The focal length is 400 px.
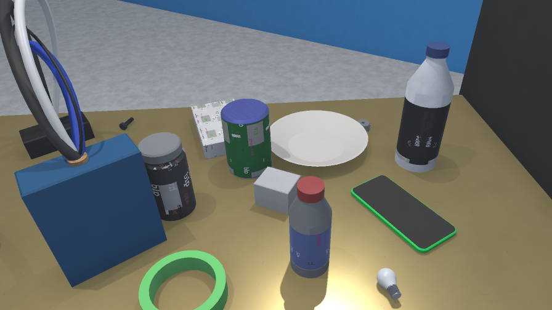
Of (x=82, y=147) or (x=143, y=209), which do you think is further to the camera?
(x=143, y=209)

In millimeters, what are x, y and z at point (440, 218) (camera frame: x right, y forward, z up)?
(225, 543, -86)

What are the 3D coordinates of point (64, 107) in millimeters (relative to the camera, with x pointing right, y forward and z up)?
(-1331, 2500, 296)

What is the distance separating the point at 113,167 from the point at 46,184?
66 millimetres

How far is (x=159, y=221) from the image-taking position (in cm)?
51.6

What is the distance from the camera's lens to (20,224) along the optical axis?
1.899 ft

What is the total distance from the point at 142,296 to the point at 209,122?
0.36 metres

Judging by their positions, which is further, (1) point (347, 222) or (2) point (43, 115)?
(1) point (347, 222)

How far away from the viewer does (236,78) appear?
2.75 metres

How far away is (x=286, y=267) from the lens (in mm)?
498

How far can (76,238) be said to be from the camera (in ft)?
1.49

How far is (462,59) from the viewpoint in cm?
261.3

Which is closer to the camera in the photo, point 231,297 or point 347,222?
point 231,297

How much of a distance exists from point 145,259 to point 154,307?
96 mm

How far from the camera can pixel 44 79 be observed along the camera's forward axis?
69.3 centimetres

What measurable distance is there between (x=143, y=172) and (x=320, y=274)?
24.3cm

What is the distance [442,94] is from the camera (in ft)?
1.82

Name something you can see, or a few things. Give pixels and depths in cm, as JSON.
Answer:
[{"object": "bulb", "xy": [389, 282], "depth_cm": 45.3}, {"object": "plate", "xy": [317, 138], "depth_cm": 72.0}, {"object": "phone", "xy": [404, 213], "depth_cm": 55.3}, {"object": "bottle", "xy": [310, 229], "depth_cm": 43.3}]
